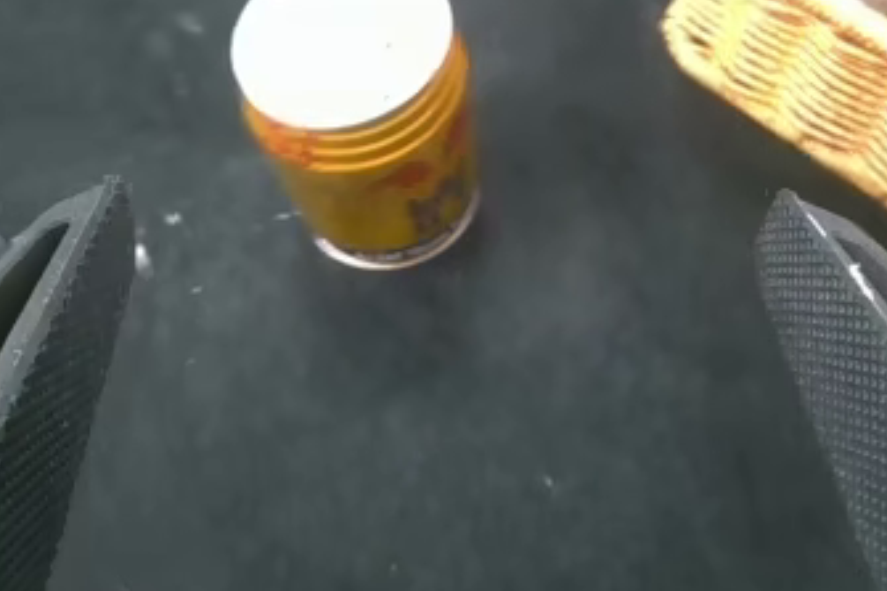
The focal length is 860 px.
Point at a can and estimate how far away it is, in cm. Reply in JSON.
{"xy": [348, 46], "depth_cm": 23.4}
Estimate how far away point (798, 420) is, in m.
0.261
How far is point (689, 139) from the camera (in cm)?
30.5
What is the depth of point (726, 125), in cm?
30.5
